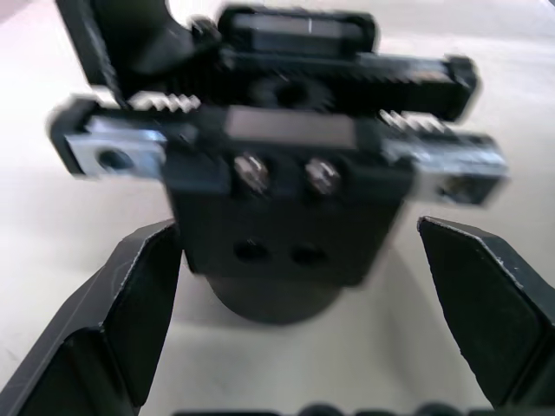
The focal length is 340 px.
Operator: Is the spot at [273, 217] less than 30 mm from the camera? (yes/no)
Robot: No.
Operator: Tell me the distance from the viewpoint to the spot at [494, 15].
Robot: The distance from the camera to the spot at [494, 15] is 244 mm.
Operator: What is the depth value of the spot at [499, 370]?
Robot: The distance from the camera to the spot at [499, 370] is 67 mm.
